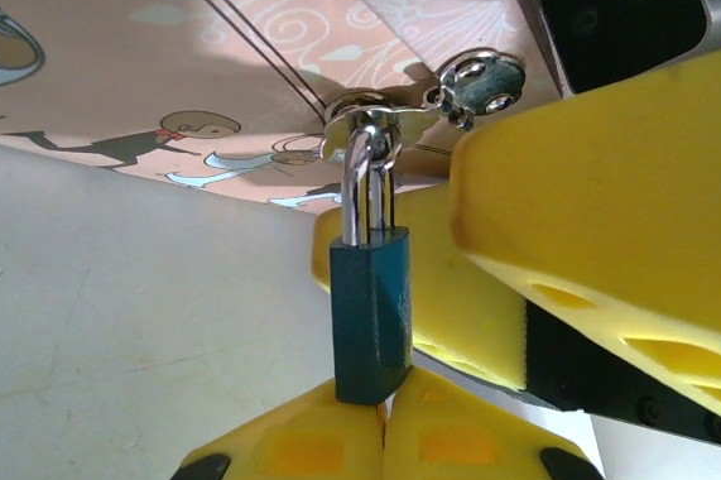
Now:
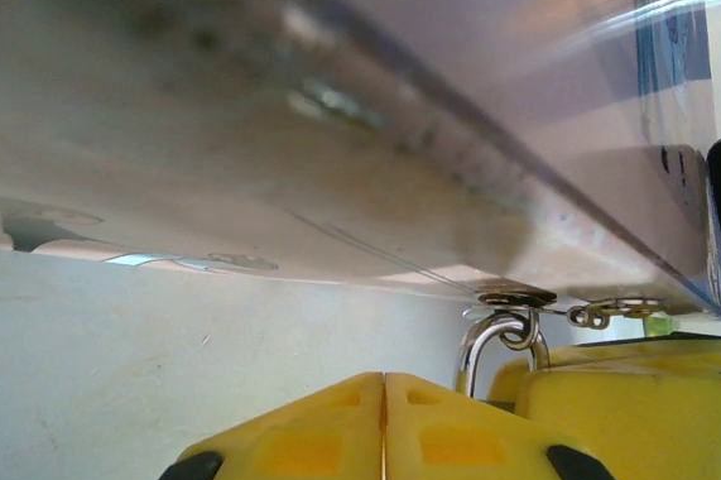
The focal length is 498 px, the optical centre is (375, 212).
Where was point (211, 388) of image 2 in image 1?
[6, 310]
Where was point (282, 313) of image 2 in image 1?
[106, 221]
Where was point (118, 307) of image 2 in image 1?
out of view
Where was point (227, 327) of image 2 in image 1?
[22, 233]
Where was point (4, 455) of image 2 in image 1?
out of view
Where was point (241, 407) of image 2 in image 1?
[61, 334]
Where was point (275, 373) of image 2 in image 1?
[109, 293]
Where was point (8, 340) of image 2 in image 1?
out of view
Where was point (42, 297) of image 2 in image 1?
out of view
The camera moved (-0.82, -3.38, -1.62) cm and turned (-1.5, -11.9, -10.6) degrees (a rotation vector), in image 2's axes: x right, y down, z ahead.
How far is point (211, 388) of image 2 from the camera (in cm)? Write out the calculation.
Same point in image 1: (6, 310)
Lens distortion: small
Without the rotation = (6, 310) rotated by (1.5, 11.9, 10.6) degrees = (138, 234)
Parallax in y = 234 - 388 = -154 px
Pixels from centre = 234 - 212 = 22 px
Depth = (focal length × move down - pixels from centre × move ahead) / parallax = (498 × (-3.38) - 22 × (-1.62)) / (-154) = (-1683.24 - (-35.64)) / (-154) = -1647.6 / (-154) = 10.7 cm
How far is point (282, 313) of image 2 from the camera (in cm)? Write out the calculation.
Same point in image 1: (106, 221)
Lens distortion: small
Without the rotation = (106, 221) rotated by (1.5, 11.9, 10.6) degrees = (231, 171)
Parallax in y = 171 - 313 = -142 px
Pixels from centre = 171 - 212 = -41 px
Depth = (focal length × move down - pixels from centre × move ahead) / parallax = (498 × (-3.38) - (-41) × (-1.62)) / (-142) = (-1683.24 - 66.42) / (-142) = -1749.66 / (-142) = 12.3 cm
